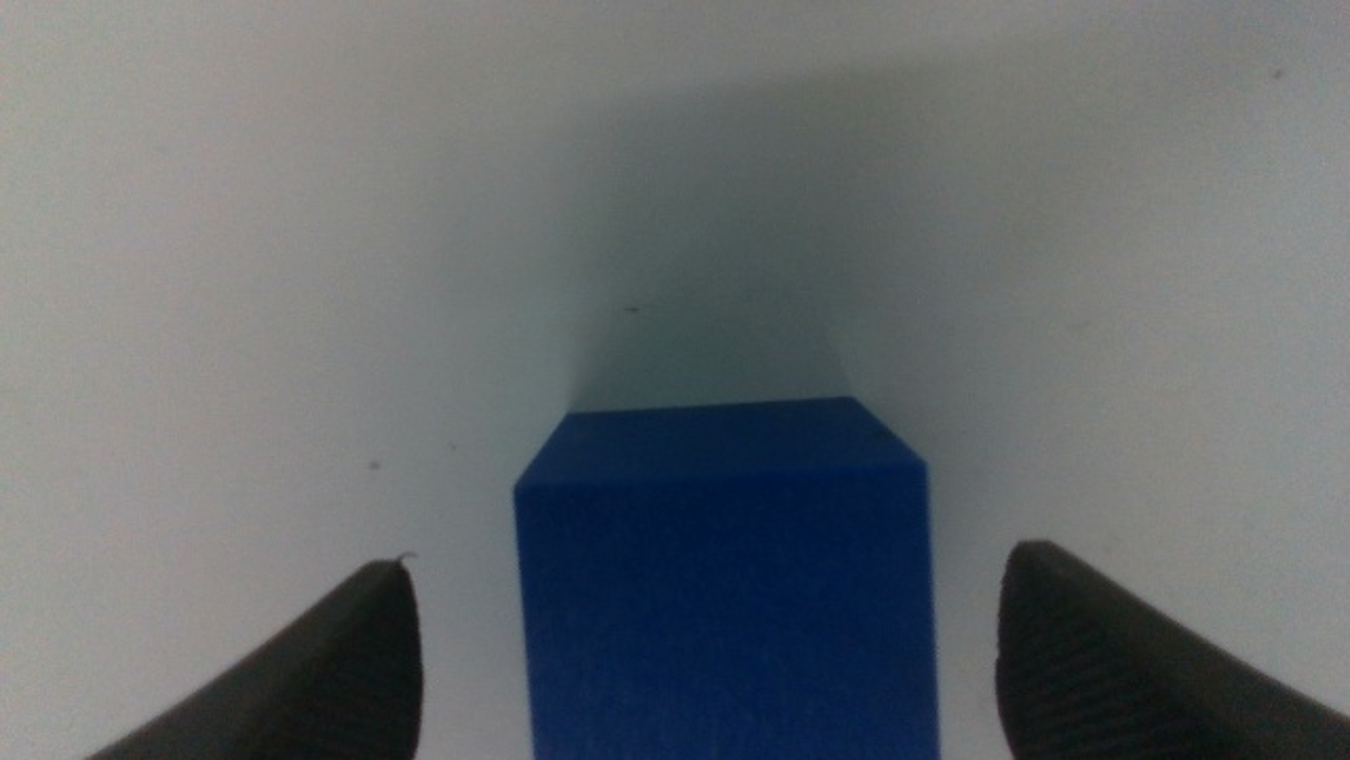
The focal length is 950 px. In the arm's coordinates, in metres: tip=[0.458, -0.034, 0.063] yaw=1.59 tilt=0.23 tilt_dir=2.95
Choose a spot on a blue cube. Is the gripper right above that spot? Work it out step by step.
Blue cube: at (724, 520)
Going straight down, the gripper lands at: (706, 628)
Error right in the image ≈ 0.003 m
Error up in the image ≈ 0.014 m
Image right, in the arm's axes = (cos(yaw), sin(yaw)) = (cos(1.59), sin(1.59)) = (-0.019, 1.000)
Image up, in the arm's axes = (-sin(yaw), cos(yaw)) = (-1.000, -0.019)
Move = error right × image right + error up × image up = 0.003 × (-0.019, 1.000) + 0.014 × (-1.000, -0.019) = (-0.014, 0.003) m
New position = tip + move = (0.458, -0.034) + (-0.014, 0.003) = (0.444, -0.031) m
Distance to move = √((-0.014)² + 0.003²) = 0.014 m
Lined up (within 0.02 m)? 0.014 < 0.02, so yes
